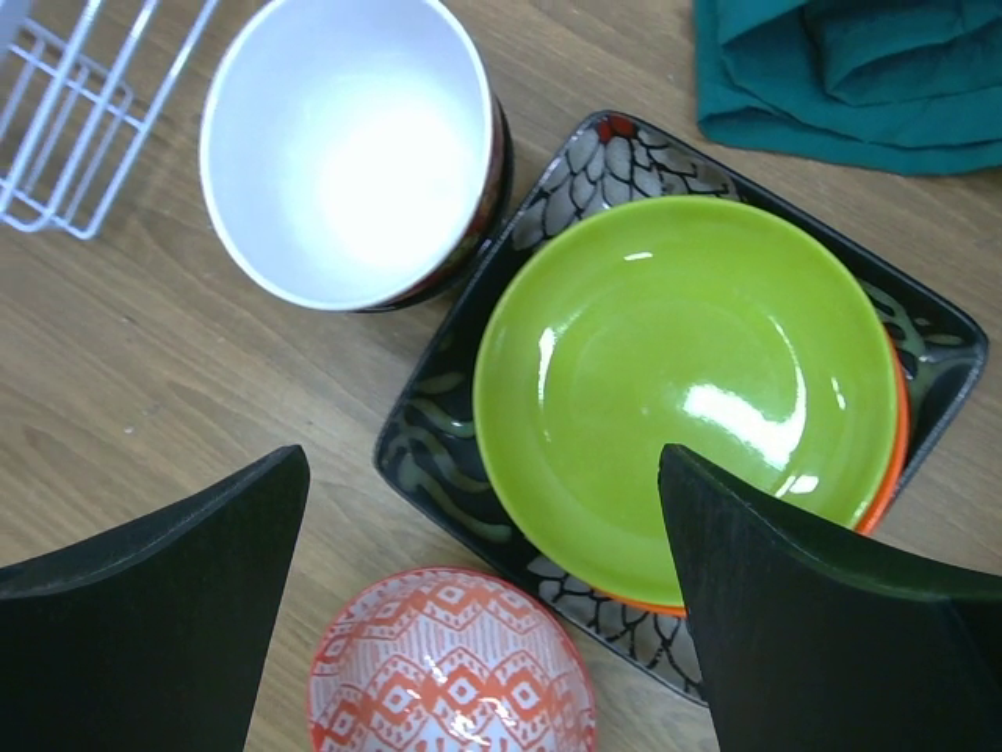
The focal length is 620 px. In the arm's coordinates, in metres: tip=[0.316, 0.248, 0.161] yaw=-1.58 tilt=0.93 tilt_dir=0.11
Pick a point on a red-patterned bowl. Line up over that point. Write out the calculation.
Red-patterned bowl: at (384, 693)
Where the gripper would land: (527, 441)
Error right in the picture ~ -0.061 m
Error up in the picture ~ -0.103 m
Picture right, in the arm's axes = (cos(yaw), sin(yaw)) = (cos(-1.58), sin(-1.58)) = (-0.009, -1.000)
Picture up, in the arm's axes = (-sin(yaw), cos(yaw)) = (1.000, -0.009)
Move = error right * picture right + error up * picture up = -0.061 * (-0.009, -1.000) + (-0.103) * (1.000, -0.009) = (-0.102, 0.062) m
Target = tip + move = (0.316, 0.248) + (-0.102, 0.062) = (0.214, 0.310) m
Distance to move = sqrt((-0.102)**2 + 0.062**2) = 0.119 m
Lined up to begin with (within 0.02 m)? 0.119 >= 0.02, so no
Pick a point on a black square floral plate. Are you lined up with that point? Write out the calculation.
Black square floral plate: at (617, 160)
Where the gripper would land: (527, 441)
Error right in the picture ~ 0.038 m
Error up in the picture ~ 0.118 m
Picture right, in the arm's axes = (cos(yaw), sin(yaw)) = (cos(-1.58), sin(-1.58)) = (-0.009, -1.000)
Picture up, in the arm's axes = (-sin(yaw), cos(yaw)) = (1.000, -0.009)
Move = error right * picture right + error up * picture up = 0.038 * (-0.009, -1.000) + 0.118 * (1.000, -0.009) = (0.118, -0.039) m
Target = tip + move = (0.316, 0.248) + (0.118, -0.039) = (0.434, 0.209) m
Distance to move = sqrt(0.118**2 + (-0.039)**2) = 0.124 m
Lined up (within 0.02 m)? 0.124 >= 0.02, so no
